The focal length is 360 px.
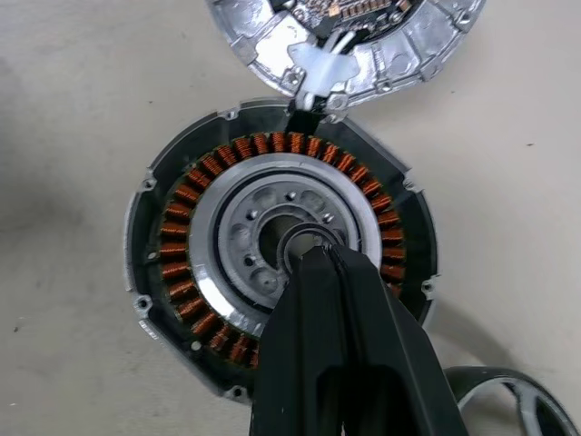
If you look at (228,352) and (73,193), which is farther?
(73,193)

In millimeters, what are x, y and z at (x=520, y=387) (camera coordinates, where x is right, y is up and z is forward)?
(73, -52, 111)

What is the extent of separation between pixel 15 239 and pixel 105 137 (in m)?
0.044

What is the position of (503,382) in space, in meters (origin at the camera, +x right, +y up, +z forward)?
(0.068, -0.051, 0.110)

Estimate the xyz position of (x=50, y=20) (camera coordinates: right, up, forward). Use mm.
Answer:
(-92, 78, 137)

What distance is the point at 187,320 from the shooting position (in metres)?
0.096

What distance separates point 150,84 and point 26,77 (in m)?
0.044

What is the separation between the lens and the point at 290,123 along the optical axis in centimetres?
11.8

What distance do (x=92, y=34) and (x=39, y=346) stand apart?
0.116 meters

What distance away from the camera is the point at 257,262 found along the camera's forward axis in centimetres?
10.3

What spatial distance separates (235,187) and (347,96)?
1.85 inches

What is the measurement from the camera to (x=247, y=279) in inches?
3.97

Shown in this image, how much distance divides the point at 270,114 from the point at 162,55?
5.9 cm

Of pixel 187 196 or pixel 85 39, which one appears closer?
pixel 187 196

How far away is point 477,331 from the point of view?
0.426 ft

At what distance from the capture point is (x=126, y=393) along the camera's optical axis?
0.105 metres

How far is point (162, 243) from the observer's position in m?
0.102

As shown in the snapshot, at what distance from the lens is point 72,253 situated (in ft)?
0.375

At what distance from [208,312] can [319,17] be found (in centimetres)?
9.3

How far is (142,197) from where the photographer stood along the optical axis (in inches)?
3.91
